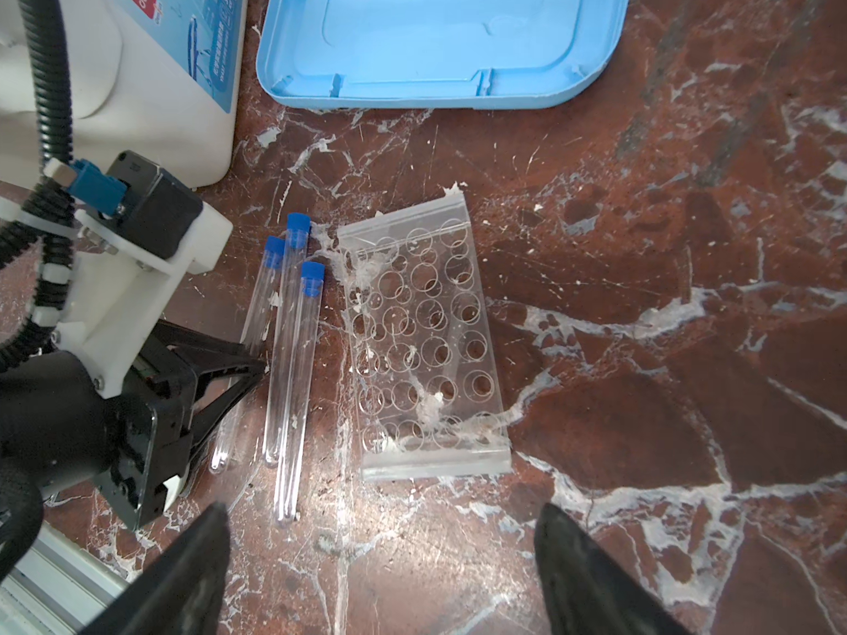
Q: If the image were rotated 180 degrees in its own plane, which side of the blue lid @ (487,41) would the tube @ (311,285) be on, right or left?
A: right
Q: To slide the tube toward the blue lid, which way should I push it, right or left, from the camera's view?
A: right
